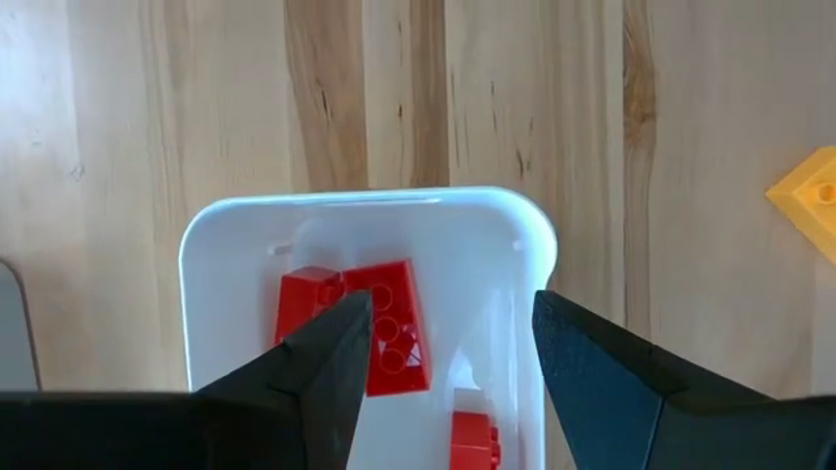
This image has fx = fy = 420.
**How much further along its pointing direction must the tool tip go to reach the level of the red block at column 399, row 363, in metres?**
0.080 m ahead.

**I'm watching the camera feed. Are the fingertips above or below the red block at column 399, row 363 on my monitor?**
In the image, the fingertips are above the red block at column 399, row 363.

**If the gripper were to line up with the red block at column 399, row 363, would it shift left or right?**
Easy: left.

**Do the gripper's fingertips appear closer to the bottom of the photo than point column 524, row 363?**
No.

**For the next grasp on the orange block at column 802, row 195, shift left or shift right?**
That's right.

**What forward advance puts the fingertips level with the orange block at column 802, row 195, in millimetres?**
It's 91 mm.

